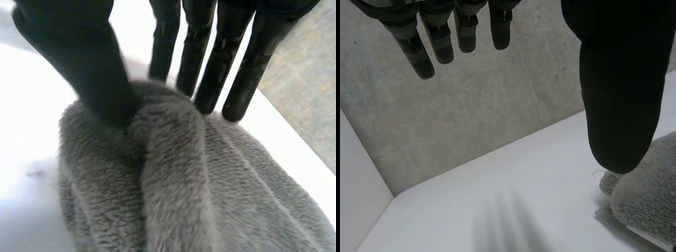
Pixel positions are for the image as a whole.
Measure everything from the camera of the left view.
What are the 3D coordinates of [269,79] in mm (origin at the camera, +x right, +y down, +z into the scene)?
(389, -167, 770)

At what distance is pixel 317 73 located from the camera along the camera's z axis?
0.639 metres

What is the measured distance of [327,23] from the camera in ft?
2.130

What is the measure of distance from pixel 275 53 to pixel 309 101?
0.238m

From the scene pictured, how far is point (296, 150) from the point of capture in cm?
52.3

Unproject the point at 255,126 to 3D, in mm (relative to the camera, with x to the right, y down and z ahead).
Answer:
(215, 4, 496)

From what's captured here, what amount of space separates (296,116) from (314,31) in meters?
0.290

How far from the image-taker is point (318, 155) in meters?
0.588

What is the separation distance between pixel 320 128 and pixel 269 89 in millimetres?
225

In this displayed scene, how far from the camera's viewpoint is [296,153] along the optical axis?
514 mm

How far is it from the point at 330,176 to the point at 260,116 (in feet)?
0.751

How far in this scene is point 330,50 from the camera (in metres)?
0.624

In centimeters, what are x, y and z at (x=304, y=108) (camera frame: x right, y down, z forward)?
(43.7, -4.8, 64.9)

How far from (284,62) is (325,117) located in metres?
0.247

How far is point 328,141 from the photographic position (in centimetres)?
57.7

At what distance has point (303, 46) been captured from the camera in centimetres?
69.3

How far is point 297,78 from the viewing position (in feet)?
2.251
